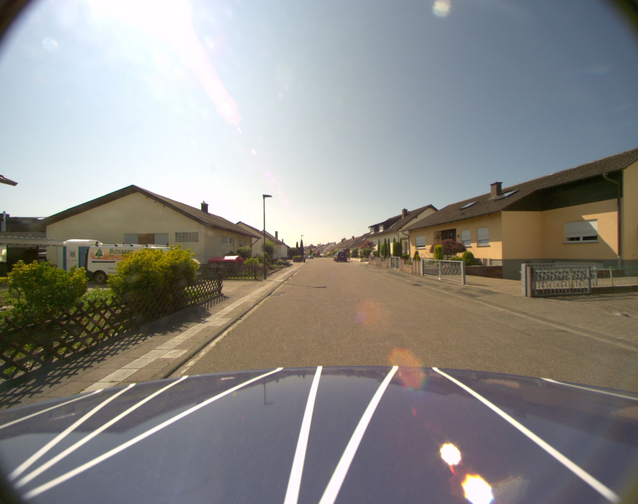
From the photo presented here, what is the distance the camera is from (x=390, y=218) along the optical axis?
48.7 meters

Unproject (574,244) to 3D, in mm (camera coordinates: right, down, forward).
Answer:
(15357, -606, 13527)

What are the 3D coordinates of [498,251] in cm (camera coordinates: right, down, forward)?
(1200, -20, 1510)

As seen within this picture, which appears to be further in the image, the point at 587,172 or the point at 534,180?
the point at 534,180

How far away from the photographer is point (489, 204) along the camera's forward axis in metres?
17.4

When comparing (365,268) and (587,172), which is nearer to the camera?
(587,172)

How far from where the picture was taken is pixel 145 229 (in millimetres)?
16661

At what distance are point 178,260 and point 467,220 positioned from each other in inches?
766

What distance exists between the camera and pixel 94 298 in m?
6.20

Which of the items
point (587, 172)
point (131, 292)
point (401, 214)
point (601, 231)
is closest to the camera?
point (131, 292)

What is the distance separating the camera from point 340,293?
9.00m

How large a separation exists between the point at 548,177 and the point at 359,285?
17.6 meters

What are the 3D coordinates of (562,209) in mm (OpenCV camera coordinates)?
(15238, -2849, 14120)

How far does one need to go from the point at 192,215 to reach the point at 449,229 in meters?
21.0

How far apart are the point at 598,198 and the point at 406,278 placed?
36.6 ft

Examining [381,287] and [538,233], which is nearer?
[381,287]

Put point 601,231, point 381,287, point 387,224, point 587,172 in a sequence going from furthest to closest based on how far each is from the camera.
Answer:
1. point 387,224
2. point 587,172
3. point 601,231
4. point 381,287

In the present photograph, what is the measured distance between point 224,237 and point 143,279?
52.2 feet

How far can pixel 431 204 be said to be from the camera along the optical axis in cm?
3572

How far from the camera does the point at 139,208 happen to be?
16.7 m

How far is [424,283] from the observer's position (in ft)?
38.3

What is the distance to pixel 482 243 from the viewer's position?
16.9 metres

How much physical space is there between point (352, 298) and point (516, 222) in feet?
47.0
